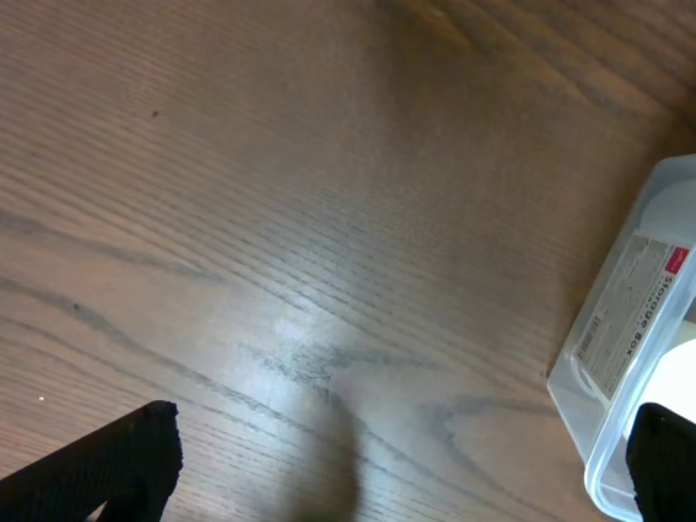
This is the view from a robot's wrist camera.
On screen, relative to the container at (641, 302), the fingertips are lower.
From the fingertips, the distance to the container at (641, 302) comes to 6.8 in.
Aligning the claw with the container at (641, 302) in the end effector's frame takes 4.6 in to the right and 1.7 in down.
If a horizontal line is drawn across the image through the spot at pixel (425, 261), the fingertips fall below it.
